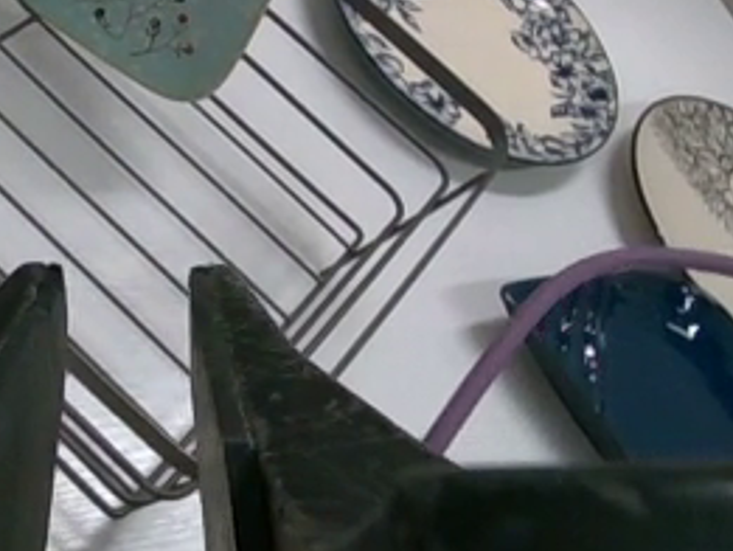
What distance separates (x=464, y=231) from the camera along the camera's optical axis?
62.7 cm

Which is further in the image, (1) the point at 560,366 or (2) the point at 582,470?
(1) the point at 560,366

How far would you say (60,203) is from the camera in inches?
19.04

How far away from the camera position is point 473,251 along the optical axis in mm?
622

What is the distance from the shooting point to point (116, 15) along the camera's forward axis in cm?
48.8

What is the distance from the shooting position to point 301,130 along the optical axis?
0.596 meters

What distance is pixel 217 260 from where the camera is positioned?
51.8 centimetres

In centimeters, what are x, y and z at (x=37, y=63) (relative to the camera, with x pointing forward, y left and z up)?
(51.8, 16.1, 10.4)

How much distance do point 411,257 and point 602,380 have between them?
0.112 meters

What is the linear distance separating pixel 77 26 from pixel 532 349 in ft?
0.917

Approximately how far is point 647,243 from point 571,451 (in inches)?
7.18

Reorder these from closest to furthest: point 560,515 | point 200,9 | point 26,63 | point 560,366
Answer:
point 560,515 → point 200,9 → point 26,63 → point 560,366

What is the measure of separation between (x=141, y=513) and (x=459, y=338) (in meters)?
0.207

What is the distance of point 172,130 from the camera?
1.786 feet

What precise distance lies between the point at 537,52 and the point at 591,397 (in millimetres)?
273

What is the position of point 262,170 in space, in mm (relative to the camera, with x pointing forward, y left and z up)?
(565, 54, 55)

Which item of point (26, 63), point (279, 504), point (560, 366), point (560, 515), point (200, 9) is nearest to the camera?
point (560, 515)

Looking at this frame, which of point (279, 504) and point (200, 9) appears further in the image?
point (200, 9)

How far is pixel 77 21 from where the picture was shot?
1.634 ft

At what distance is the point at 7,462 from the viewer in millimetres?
103

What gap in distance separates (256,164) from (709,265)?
0.284m

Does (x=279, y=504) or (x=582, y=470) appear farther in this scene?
(x=279, y=504)

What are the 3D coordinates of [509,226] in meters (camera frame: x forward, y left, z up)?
(0.650, -0.079, 0.030)
